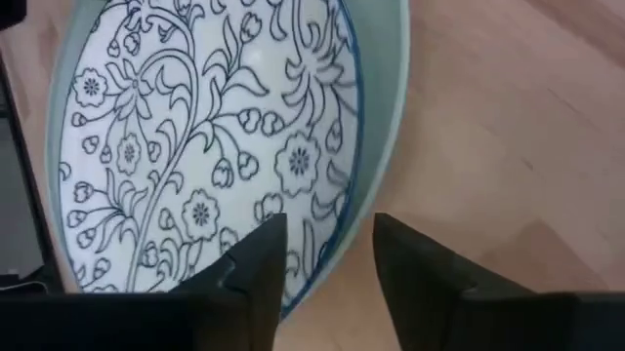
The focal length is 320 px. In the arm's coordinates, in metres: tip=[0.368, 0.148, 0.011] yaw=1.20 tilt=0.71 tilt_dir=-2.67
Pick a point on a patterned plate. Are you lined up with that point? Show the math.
Patterned plate: pixel (213, 120)
Where the gripper would land if it went straight down: (356, 225)
Offset right in the picture: about -0.074 m
Offset up in the picture: about 0.049 m
Picture right, in the arm's axes = (cos(yaw), sin(yaw)) = (cos(1.20), sin(1.20)) = (0.362, 0.932)
Picture up, in the arm's axes = (-sin(yaw), cos(yaw)) = (-0.932, 0.362)
Move = offset right * picture right + offset up * picture up = -0.074 * (0.362, 0.932) + 0.049 * (-0.932, 0.362) = (-0.072, -0.051) m
New position = tip + move = (0.368, 0.148) + (-0.072, -0.051) = (0.296, 0.097) m
Distance to move = sqrt((-0.072)^2 + (-0.051)^2) = 0.088 m
Lined up (within 0.02 m)? 0.088 >= 0.02, so no
